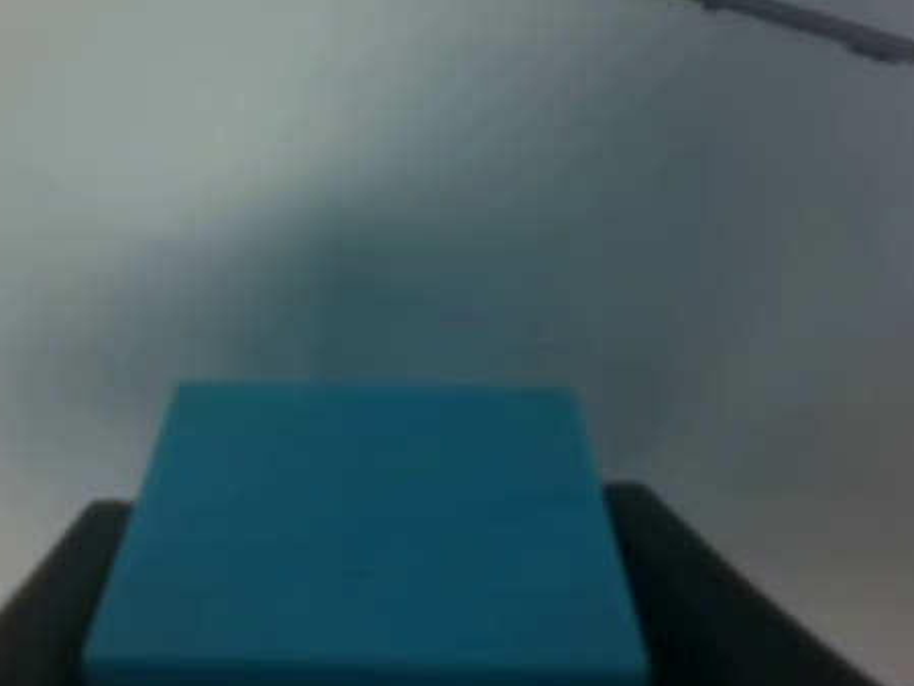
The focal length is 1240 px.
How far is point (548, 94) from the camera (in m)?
0.147
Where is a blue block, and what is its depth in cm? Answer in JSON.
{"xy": [347, 556], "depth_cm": 9.9}
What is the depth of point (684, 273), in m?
0.149
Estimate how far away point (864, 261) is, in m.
0.146
